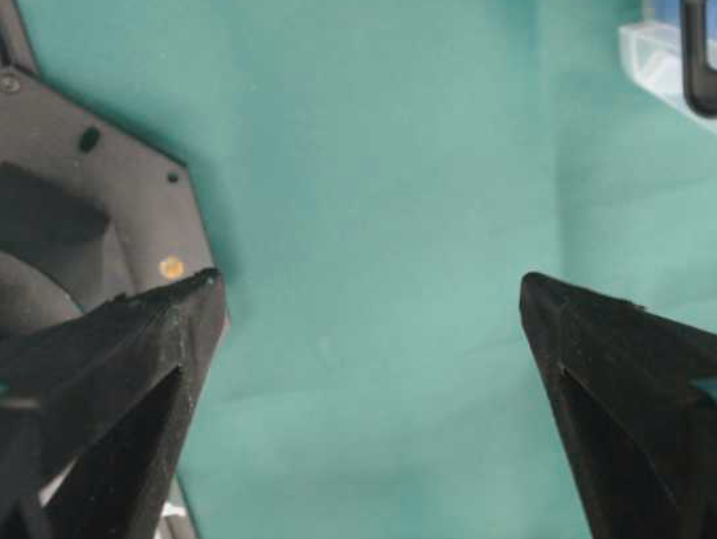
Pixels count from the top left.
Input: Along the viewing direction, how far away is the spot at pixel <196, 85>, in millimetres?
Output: about 392 millimetres
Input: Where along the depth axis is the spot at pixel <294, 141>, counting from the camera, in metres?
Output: about 0.410 metres
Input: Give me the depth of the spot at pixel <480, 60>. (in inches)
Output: about 15.9 inches
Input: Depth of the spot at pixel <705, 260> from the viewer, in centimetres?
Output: about 46.9 centimetres
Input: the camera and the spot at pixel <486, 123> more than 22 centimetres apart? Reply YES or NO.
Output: YES
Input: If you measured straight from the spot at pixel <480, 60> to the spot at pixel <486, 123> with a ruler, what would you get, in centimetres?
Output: about 3.2 centimetres
